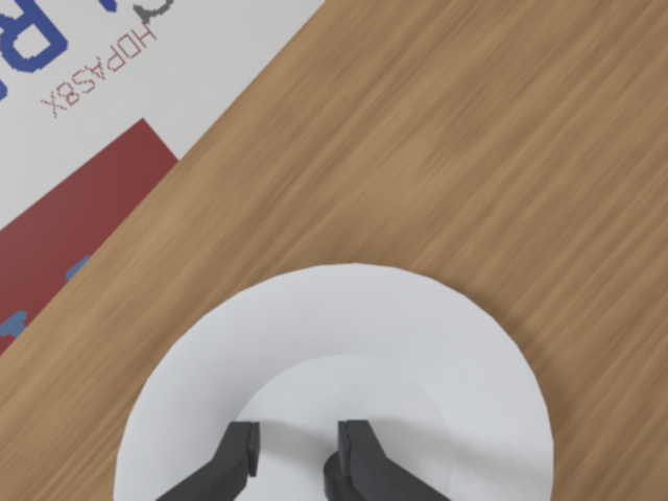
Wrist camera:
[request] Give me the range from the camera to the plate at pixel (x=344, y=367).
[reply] The camera is 0.161 m from the plate at pixel (x=344, y=367).
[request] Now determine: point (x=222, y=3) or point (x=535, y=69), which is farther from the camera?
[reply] Point (x=535, y=69) is further.
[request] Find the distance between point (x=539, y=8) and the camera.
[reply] Around 0.172 m.
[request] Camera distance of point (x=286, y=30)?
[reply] Estimated at 0.153 m.
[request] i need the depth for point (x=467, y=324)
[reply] The camera is 0.160 m from point (x=467, y=324).
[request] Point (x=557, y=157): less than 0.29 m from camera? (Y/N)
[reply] Y
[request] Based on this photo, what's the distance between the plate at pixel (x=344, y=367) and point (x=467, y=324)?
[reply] Straight line: 0.046 m.
